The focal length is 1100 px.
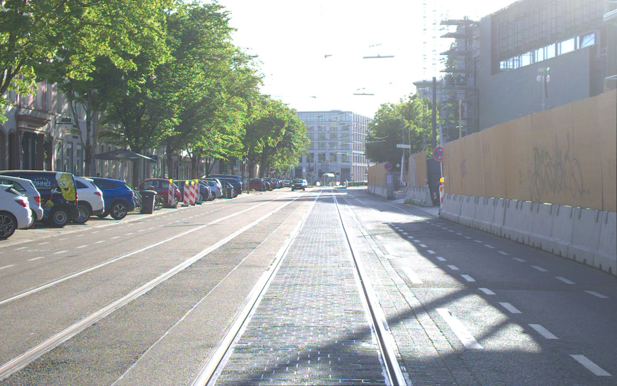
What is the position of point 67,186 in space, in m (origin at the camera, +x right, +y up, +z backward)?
(-7.79, 0.10, -36.00)

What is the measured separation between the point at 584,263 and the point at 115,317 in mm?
11273

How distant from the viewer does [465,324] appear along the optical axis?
38.1 feet

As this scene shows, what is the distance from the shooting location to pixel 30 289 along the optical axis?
49.5 ft

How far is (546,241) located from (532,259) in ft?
11.5

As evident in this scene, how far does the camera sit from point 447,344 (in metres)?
10.2

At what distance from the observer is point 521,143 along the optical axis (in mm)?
28234

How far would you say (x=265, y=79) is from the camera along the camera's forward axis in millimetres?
69820

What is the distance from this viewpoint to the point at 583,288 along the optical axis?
15.9 metres

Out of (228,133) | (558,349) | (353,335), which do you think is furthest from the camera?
(228,133)

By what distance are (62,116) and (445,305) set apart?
46929 mm

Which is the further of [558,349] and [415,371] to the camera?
[558,349]

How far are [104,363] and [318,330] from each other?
8.91ft

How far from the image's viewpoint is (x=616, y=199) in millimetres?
19075

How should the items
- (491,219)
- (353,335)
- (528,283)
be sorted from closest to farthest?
(353,335) < (528,283) < (491,219)

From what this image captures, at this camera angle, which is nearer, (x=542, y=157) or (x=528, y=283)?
(x=528, y=283)

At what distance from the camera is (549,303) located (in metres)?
13.7

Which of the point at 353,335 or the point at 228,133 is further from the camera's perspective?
the point at 228,133

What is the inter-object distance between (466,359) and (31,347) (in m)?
3.86

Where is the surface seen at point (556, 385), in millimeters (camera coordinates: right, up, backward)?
(1902, -1487, -8388)

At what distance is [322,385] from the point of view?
321 inches

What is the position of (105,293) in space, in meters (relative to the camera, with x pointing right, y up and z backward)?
(-2.64, -1.36, -14.46)

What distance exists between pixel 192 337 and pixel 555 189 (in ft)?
49.9
